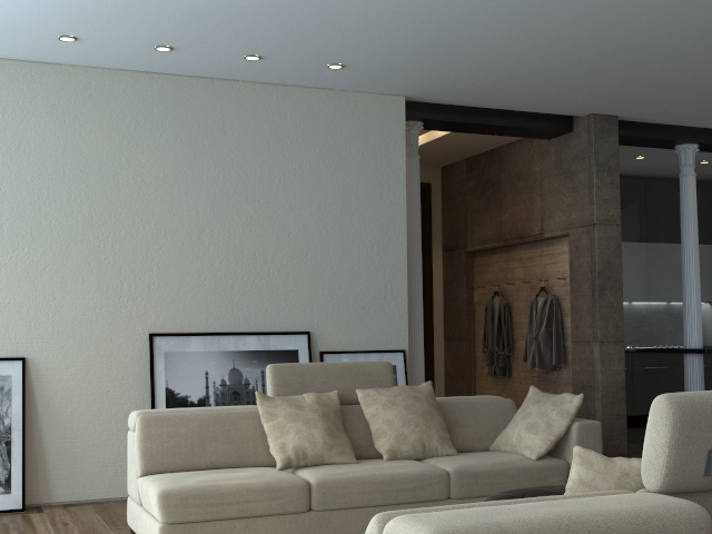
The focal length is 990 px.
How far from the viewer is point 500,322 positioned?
9964 millimetres

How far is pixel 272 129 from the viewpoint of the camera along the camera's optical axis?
7403 millimetres

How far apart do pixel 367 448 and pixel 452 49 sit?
2.71m

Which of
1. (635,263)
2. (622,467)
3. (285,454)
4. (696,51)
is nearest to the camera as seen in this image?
(622,467)

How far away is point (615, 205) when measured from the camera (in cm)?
851

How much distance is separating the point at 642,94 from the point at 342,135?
2.43m

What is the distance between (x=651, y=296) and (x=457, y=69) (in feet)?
19.3

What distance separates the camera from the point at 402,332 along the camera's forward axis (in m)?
7.68

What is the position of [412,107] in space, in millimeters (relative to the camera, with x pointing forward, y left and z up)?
(8169, -467, 1323)

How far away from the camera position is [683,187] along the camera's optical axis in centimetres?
939

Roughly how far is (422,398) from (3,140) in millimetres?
3311

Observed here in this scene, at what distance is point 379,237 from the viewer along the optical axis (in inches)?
302

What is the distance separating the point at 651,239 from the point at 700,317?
9.10ft

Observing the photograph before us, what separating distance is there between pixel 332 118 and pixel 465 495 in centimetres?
337

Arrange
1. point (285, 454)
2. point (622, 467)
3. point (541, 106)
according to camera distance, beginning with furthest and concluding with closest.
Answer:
point (541, 106) → point (285, 454) → point (622, 467)

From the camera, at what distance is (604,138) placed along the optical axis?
851 centimetres

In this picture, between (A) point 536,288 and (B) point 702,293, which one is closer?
(A) point 536,288

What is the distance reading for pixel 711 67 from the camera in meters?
7.02

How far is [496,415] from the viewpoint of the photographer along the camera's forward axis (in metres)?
6.11

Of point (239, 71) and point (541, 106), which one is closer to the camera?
point (239, 71)

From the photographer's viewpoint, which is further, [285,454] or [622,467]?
[285,454]

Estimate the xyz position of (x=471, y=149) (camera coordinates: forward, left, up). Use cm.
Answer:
(1013, -119, 121)

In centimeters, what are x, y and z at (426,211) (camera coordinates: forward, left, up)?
(1108, -80, 62)
